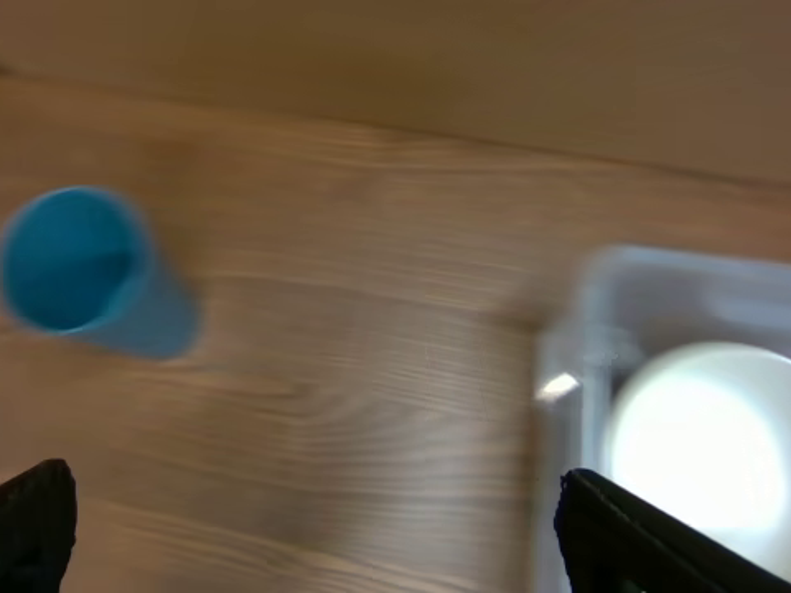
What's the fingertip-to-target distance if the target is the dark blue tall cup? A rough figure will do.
Approximately 37 centimeters.
